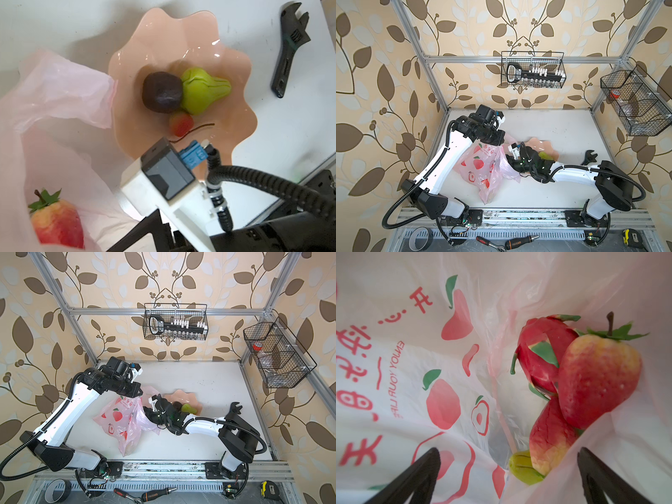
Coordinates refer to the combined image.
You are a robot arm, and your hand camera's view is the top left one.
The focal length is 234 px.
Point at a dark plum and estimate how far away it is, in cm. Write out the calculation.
Pixel: (162, 92)
Edge pixels: (141, 90), (183, 94)
Size in the image = sqrt((183 - 141)^2 + (94 - 90)^2) = 42 px
True size ≈ 6.4 cm
Distance from the camera = focal length * true size / size in the image = 234 * 6.4 / 42 = 35.7 cm
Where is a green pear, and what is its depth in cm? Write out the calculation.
Pixel: (202, 94)
Edge pixels: (183, 91), (231, 91)
Size in the image = 231 - 183 = 48 px
True size ≈ 8.0 cm
Distance from the camera = focal length * true size / size in the image = 234 * 8.0 / 48 = 39.0 cm
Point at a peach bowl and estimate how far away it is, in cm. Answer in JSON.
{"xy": [162, 38], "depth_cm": 35.4}
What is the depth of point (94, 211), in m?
0.35
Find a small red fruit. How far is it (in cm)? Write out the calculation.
Pixel: (180, 121)
Edge pixels: (169, 129), (193, 119)
Size in the image = sqrt((193 - 169)^2 + (129 - 119)^2) = 26 px
True size ≈ 4.2 cm
Distance from the camera = focal length * true size / size in the image = 234 * 4.2 / 26 = 37.8 cm
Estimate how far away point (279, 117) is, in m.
0.48
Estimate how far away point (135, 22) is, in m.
0.38
